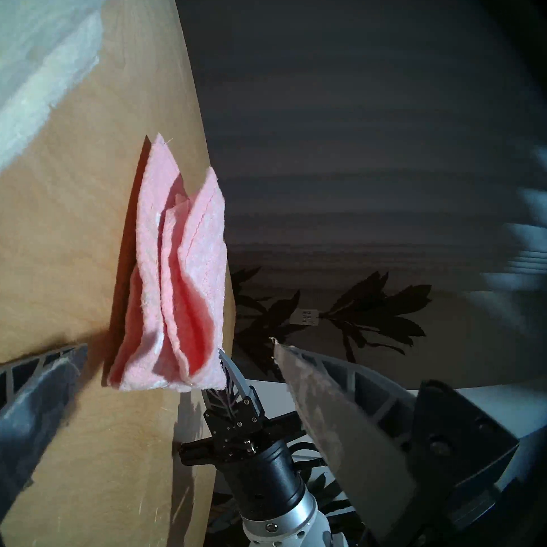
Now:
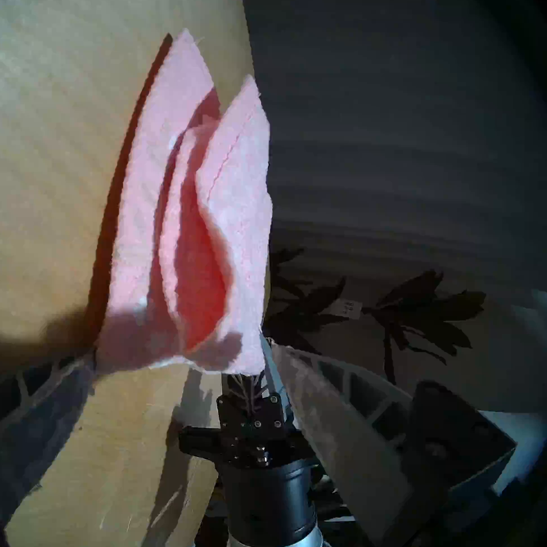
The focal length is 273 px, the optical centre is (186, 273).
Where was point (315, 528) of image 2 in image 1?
[306, 492]
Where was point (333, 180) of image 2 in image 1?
[278, 205]
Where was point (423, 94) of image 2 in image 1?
[350, 122]
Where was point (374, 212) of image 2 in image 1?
[317, 228]
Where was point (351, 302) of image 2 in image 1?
[308, 311]
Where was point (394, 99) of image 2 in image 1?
[323, 130]
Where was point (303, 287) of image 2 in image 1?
[264, 303]
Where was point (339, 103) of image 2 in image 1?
[276, 140]
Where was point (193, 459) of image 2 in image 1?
[193, 464]
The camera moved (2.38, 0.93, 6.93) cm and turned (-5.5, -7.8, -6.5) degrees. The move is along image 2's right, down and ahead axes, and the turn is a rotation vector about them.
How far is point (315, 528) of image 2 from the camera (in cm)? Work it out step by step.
Same point in image 1: (306, 492)
Lens distortion: too large to triangulate
Estimated depth ≈ 17.8 cm
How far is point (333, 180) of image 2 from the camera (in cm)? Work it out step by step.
Same point in image 1: (278, 205)
Lens distortion: too large to triangulate
Estimated depth ≈ 91.3 cm
